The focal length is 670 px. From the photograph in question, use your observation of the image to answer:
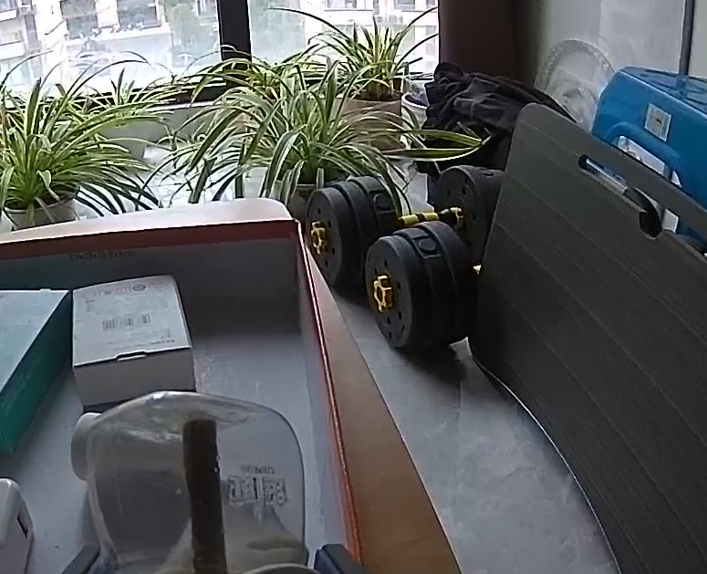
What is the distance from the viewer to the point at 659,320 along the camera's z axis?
65.7cm

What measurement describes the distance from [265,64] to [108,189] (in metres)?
0.697

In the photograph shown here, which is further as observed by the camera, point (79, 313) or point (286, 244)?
point (286, 244)

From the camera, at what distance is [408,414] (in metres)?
0.911

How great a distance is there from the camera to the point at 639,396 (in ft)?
2.221

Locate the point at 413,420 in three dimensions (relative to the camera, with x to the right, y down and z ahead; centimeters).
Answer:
(8.3, 17.6, 90.6)

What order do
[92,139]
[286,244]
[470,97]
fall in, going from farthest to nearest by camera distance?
1. [470,97]
2. [92,139]
3. [286,244]

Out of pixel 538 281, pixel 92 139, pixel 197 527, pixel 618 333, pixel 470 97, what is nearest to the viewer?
pixel 197 527

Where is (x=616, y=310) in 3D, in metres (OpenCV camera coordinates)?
(0.294, 0.017, 0.722)

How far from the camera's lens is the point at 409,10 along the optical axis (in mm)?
1939

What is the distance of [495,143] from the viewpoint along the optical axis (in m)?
1.322

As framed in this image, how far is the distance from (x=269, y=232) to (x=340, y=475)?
190mm

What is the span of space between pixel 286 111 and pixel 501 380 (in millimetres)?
647

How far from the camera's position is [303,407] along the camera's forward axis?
323 mm

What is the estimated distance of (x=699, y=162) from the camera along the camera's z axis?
63.8 cm

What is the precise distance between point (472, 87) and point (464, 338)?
666 mm

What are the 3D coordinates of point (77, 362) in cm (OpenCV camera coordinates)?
(-13.0, 3.4, 30.2)

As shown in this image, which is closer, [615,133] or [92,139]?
[615,133]

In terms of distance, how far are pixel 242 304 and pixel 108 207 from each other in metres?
0.970

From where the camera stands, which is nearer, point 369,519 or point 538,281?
point 369,519

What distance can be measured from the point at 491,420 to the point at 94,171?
2.771 feet

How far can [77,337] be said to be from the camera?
32.1 centimetres

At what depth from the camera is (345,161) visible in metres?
1.268
